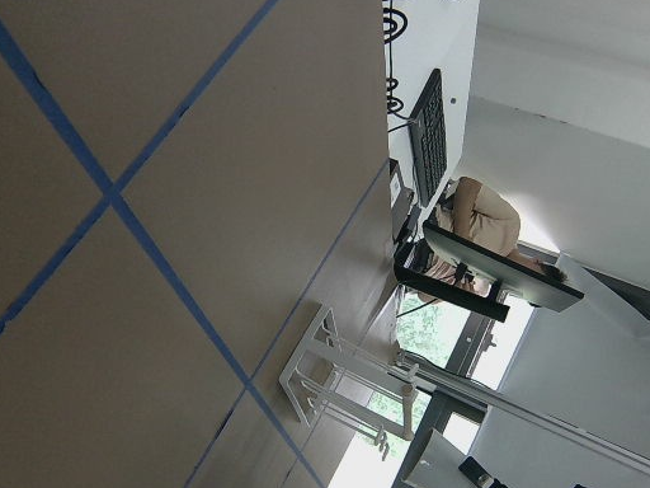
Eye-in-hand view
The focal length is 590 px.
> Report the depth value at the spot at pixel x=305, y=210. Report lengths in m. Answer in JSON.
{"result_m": 0.694}
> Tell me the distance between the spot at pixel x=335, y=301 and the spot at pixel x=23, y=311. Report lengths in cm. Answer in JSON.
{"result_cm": 60.1}
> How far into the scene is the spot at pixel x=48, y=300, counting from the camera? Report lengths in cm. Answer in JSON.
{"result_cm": 38.1}
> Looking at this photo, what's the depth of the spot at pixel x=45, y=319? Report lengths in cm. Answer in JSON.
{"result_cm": 38.4}
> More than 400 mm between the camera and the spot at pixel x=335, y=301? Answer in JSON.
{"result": true}
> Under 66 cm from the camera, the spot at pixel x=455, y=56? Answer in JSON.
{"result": false}
